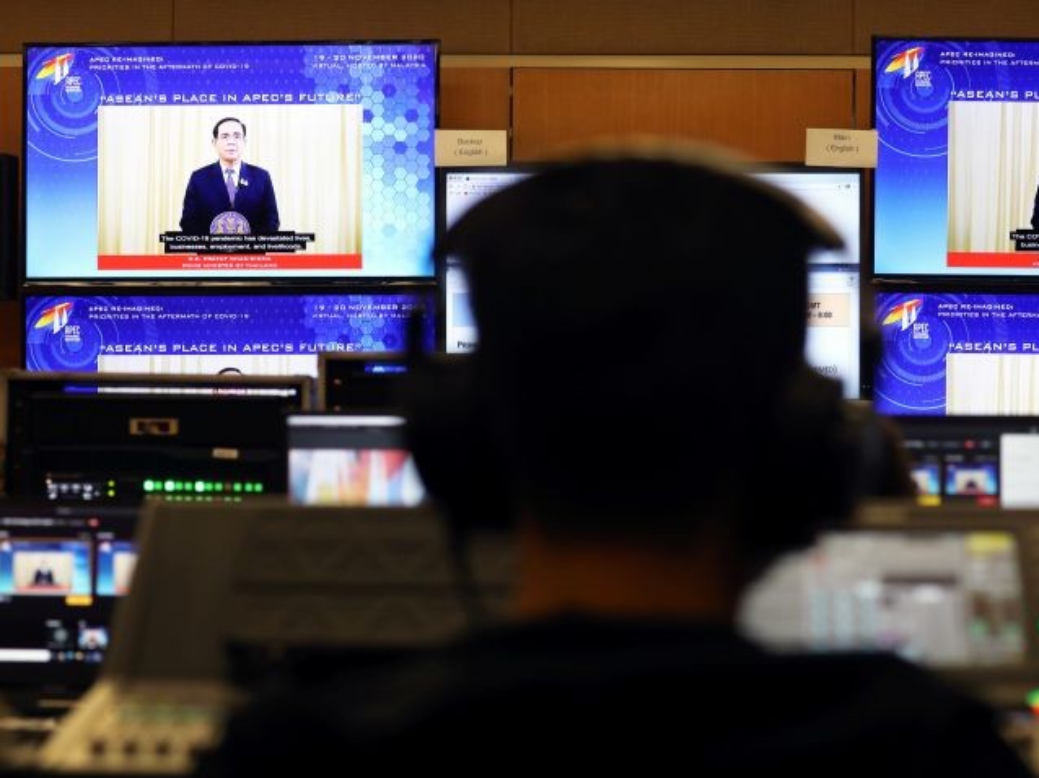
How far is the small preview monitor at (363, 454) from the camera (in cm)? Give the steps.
Endpoints: (287, 487), (424, 488)
Physical span: about 21.0 cm
Span in the image = sqrt((424 - 287)^2 + (488 - 487)^2) = 137 px
Focal length: about 3290 px
Depth = focal length * physical span / span in the image = 3290 * 21.0 / 137 = 504.3 cm
